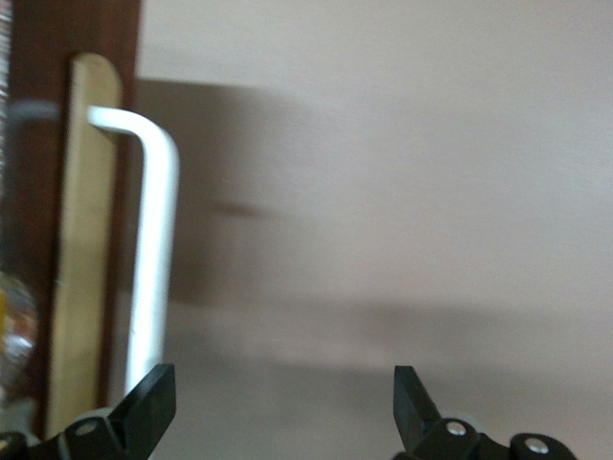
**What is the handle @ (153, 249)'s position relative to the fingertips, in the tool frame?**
Looks like 59 millimetres to the left, 55 millimetres up and 6 millimetres forward.

